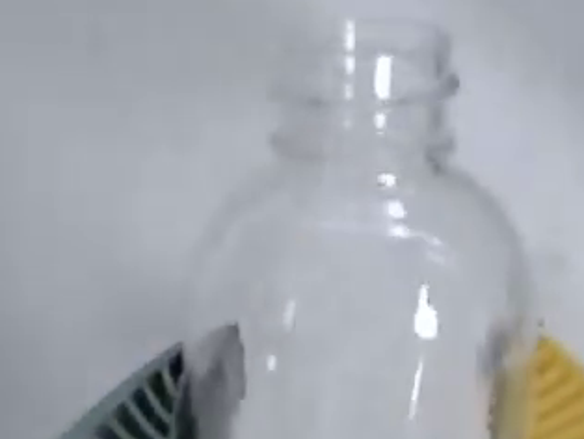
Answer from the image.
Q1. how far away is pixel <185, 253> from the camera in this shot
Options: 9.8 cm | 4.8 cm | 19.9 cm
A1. 19.9 cm

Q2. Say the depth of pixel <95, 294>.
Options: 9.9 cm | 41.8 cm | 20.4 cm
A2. 20.4 cm

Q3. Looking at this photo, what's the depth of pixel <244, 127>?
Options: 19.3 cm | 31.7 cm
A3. 19.3 cm

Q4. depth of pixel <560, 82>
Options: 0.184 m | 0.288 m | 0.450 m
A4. 0.184 m

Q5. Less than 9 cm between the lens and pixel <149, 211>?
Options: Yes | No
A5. No

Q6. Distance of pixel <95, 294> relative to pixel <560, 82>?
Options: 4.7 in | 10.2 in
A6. 4.7 in

